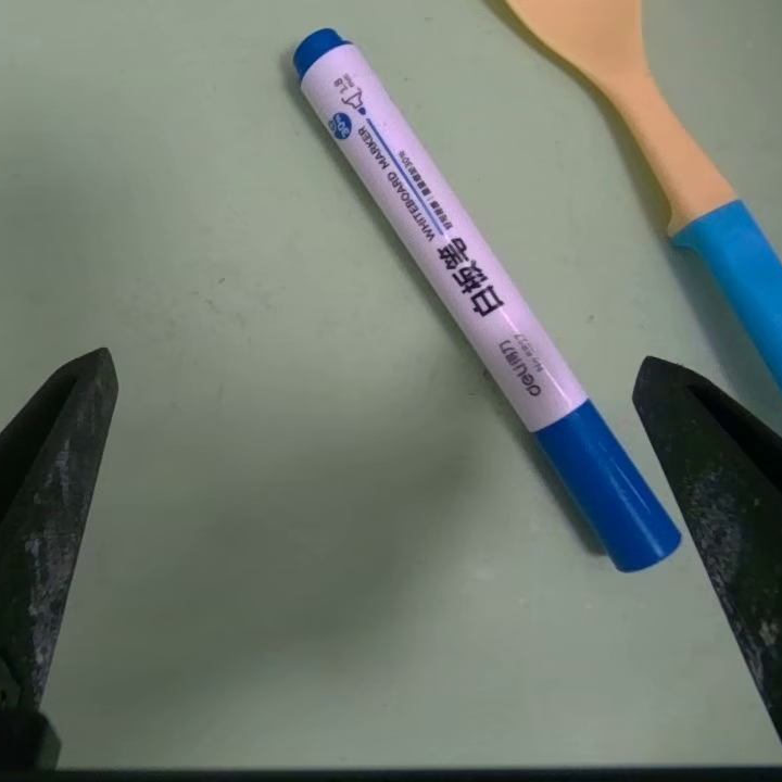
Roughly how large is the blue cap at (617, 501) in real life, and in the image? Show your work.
Actual size ~ 3.8 cm
Endpoints: (564, 416), (656, 563)
Size in pixels = sqrt((656 - 564)**2 + (563 - 416)**2) = 173 px
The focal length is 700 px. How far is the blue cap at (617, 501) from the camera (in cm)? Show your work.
Distance = focal length * actual size / size in pixels = 700 * 3.8 / 173 = 15.4 cm
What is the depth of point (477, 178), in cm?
17.7
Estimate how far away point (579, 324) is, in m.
0.174
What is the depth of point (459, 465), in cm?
17.0
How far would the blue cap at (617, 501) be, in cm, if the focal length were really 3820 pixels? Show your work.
Distance = focal length * actual size / size in pixels = 3820 * 3.8 / 173 = 83.9 cm
